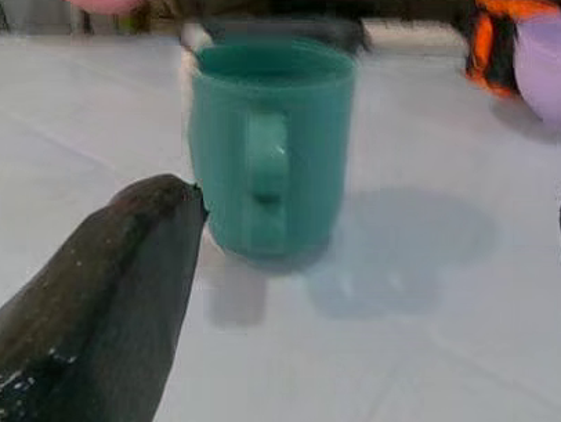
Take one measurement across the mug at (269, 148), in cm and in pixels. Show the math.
Physical size ≈ 7.4 cm
Edge pixels: (186, 140), (346, 156)
Apparent size = √((346 − 186)² + (156 − 140)²) = 161 px
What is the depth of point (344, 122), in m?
0.26
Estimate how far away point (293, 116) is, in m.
0.23
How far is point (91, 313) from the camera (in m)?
0.06
